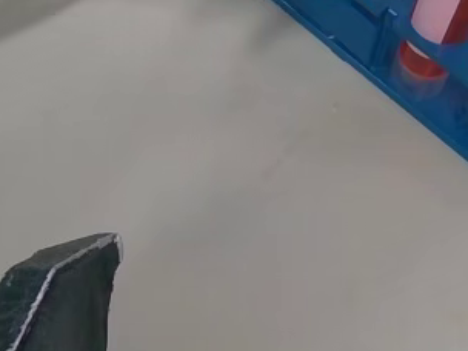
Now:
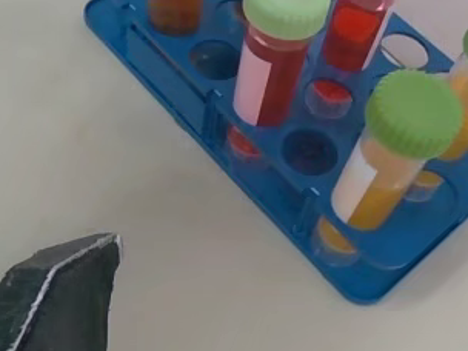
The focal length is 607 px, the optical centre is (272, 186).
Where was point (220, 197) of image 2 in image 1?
[395, 128]
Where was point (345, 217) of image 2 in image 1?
out of view
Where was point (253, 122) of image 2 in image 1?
[438, 39]
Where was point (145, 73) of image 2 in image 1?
[296, 2]
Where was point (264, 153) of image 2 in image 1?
[448, 73]
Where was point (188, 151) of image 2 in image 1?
[352, 82]
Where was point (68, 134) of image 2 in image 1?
[225, 75]
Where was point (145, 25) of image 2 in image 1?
out of view
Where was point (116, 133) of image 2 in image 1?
[274, 69]
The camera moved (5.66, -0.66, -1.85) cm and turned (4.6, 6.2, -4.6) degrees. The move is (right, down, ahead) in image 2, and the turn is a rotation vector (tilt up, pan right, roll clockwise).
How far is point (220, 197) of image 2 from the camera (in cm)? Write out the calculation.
Same point in image 1: (395, 128)
Lens distortion: small
With the camera's turn undone = (395, 128) rotated by (-4.6, -6.2, 4.6) degrees = (330, 185)
Shift in x = 330 - 220 = 110 px
Pixels from centre = 330 - 272 = 58 px
Depth = (focal length * move right - pixels from centre * move ahead) / shift = (607 * 5.66 - 58 * (-1.85)) / 110 = (3435.62 - (-107.3)) / 110 = 3542.92 / 110 = 32.2 cm
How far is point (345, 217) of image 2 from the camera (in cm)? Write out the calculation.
Same point in image 1: out of view, so can't triangulate
Depth by eye: about 27.5 cm
